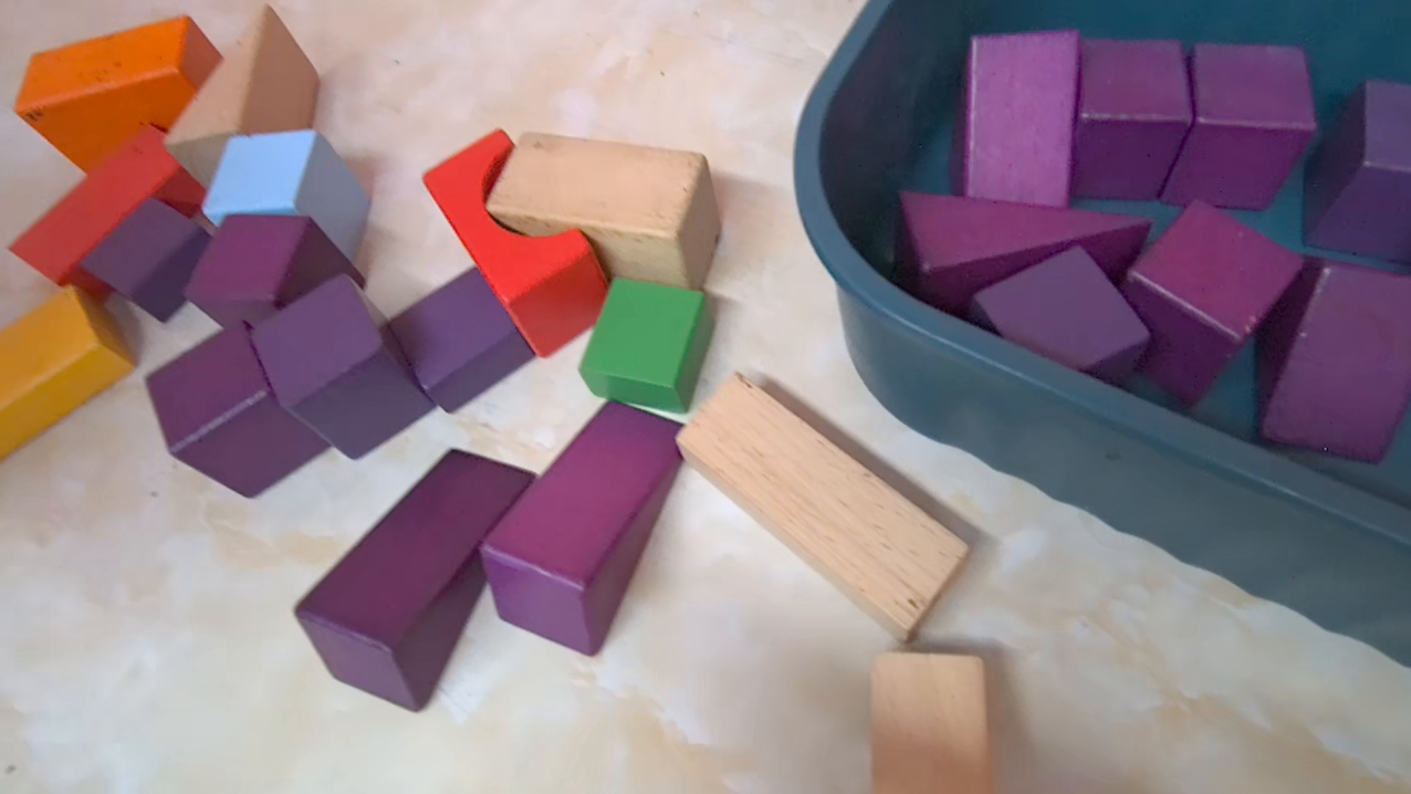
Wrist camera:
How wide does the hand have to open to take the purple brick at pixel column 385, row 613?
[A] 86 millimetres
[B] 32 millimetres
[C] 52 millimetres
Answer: [B] 32 millimetres
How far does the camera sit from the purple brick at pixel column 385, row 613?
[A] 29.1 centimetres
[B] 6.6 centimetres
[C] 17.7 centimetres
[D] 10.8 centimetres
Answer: [C] 17.7 centimetres
